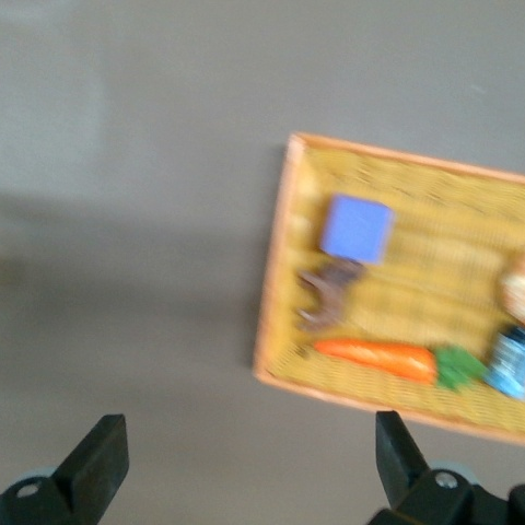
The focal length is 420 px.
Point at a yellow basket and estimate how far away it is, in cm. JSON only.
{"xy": [465, 216], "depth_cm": 49.6}
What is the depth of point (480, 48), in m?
0.472
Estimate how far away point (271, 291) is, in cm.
46.3
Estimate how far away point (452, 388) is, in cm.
50.0
